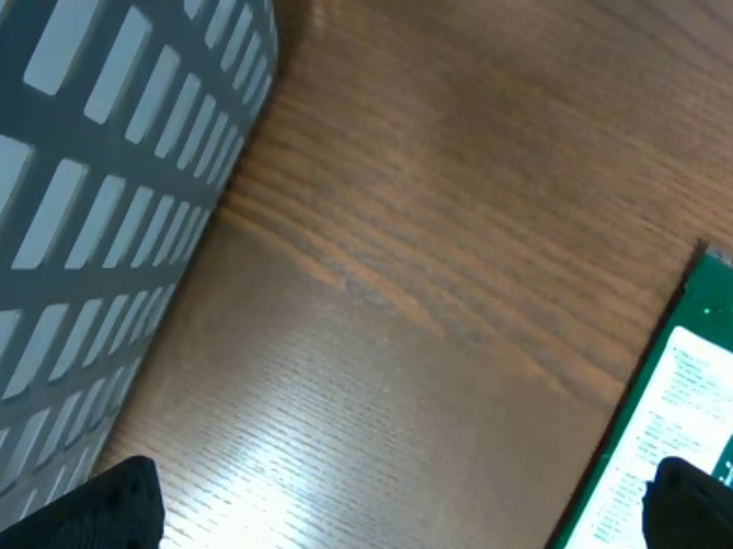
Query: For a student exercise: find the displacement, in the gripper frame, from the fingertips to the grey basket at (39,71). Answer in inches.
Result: Left by 2.6 inches, up by 2.3 inches and forward by 1.7 inches.
